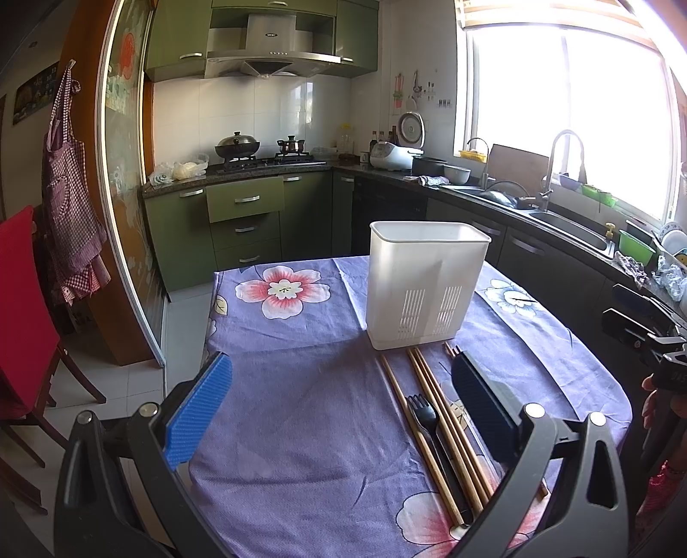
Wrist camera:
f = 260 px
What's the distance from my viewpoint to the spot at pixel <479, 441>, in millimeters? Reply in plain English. 213 mm or so.
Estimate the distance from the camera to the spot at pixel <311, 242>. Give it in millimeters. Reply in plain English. 1900 mm.
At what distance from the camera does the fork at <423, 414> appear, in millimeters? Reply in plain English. It's 241 mm away.
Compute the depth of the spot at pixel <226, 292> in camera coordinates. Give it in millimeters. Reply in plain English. 437 mm or so.
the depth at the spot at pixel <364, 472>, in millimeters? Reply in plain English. About 196 mm.
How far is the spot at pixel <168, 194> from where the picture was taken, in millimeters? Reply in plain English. Approximately 1241 mm.
